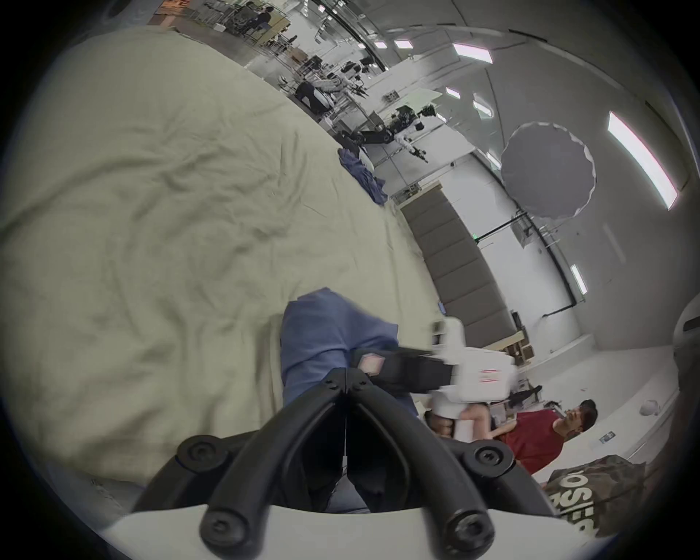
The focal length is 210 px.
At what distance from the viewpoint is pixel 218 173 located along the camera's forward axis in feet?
0.704

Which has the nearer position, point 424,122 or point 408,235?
point 408,235

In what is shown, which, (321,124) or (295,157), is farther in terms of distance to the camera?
(321,124)

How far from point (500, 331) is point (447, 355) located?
3.313 ft

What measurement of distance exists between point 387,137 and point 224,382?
3072 mm

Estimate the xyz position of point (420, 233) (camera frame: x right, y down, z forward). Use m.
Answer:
(0.484, -0.328, 1.341)

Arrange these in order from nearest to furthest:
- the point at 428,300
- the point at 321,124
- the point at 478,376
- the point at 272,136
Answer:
1. the point at 478,376
2. the point at 272,136
3. the point at 428,300
4. the point at 321,124

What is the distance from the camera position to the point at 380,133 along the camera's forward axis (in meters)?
2.301

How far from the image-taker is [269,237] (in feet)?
0.833

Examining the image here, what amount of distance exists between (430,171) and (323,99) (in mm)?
2416

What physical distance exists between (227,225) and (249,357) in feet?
0.473

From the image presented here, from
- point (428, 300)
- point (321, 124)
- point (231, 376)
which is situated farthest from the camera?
point (321, 124)

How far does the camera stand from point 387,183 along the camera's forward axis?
3173 mm

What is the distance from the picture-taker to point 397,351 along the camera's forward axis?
0.230 metres

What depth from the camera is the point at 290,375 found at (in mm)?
176

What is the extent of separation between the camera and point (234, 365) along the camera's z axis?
0.149 m

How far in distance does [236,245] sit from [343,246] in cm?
24.8

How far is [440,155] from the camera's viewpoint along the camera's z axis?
103.08 inches

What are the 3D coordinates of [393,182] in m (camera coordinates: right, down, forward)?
(0.706, -1.601, 3.088)

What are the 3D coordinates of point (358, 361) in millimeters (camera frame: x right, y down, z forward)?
(9, 89, 219)

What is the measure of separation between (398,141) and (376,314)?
270.4 centimetres

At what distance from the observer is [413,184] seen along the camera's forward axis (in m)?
2.839

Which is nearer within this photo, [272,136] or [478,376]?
[478,376]
